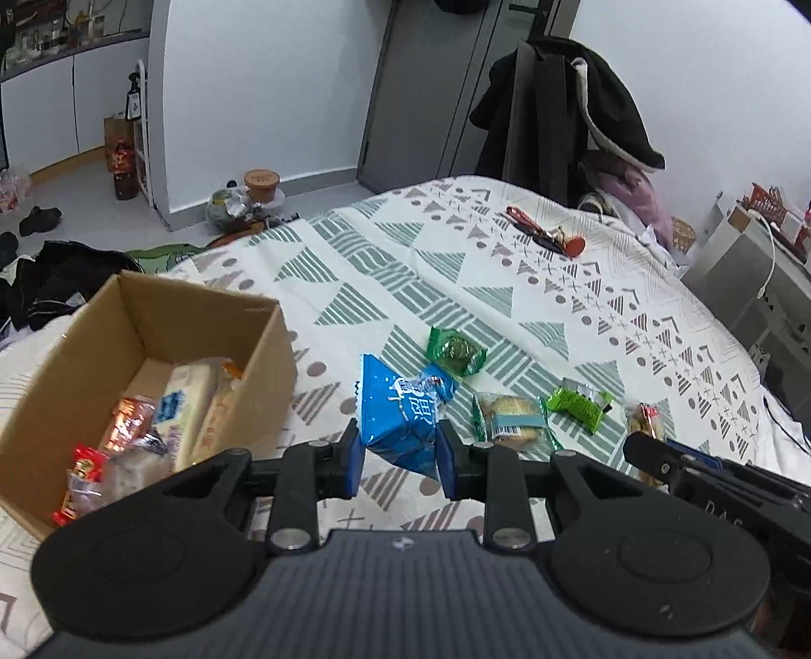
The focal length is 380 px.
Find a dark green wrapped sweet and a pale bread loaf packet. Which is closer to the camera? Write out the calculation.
Dark green wrapped sweet: at (455, 350), depth ≈ 34.7 cm
Pale bread loaf packet: at (190, 406), depth ≈ 24.2 cm
Comparison: 24.2 < 34.7
Closer to the camera: pale bread loaf packet
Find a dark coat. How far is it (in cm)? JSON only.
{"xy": [582, 101], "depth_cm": 65.5}
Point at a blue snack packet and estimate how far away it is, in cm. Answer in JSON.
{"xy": [402, 410], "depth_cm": 14.2}
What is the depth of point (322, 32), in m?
1.060
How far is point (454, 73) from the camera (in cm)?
115.8
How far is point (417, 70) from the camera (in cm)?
125.0
